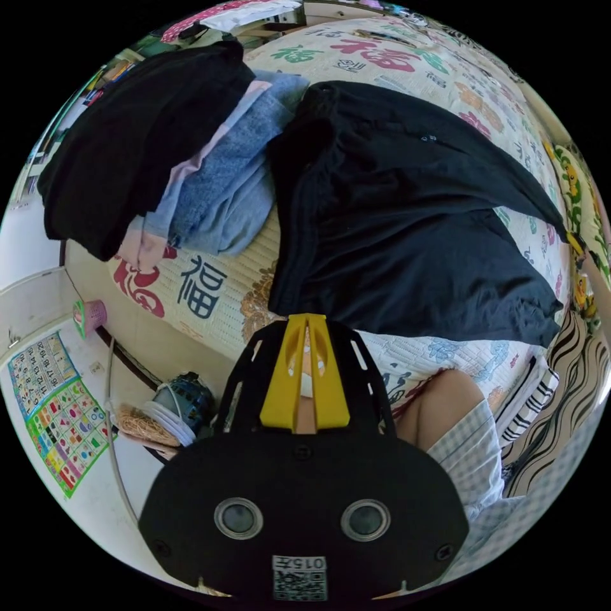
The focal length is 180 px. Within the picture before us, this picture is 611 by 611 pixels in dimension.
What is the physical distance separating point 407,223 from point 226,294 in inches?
12.08

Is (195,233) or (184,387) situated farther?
(184,387)

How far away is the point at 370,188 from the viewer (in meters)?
0.212

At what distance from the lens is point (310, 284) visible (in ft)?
0.848

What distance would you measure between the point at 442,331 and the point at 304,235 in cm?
30.5

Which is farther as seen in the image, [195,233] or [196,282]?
[196,282]

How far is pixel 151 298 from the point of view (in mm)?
276

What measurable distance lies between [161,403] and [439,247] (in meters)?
1.236

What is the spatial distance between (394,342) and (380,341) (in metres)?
0.029

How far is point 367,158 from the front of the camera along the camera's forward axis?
19.1cm

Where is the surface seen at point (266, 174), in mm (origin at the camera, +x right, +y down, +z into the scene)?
(-58, -196, 206)

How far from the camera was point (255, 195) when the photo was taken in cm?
21.3

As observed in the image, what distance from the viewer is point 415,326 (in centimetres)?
27.9

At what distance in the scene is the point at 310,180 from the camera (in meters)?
0.202

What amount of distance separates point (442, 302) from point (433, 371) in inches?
6.51

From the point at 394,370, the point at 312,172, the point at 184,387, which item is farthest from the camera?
the point at 184,387

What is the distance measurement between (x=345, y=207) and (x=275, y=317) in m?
0.202

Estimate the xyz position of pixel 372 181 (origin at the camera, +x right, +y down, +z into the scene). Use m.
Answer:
(0.095, -0.191, 0.209)

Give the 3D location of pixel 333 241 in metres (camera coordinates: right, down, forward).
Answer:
(0.037, -0.099, 0.239)

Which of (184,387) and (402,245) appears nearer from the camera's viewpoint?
(402,245)

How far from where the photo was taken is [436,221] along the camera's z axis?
217 mm

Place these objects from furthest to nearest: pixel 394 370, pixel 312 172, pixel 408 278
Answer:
pixel 394 370
pixel 408 278
pixel 312 172

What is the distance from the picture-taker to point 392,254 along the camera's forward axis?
0.241 m
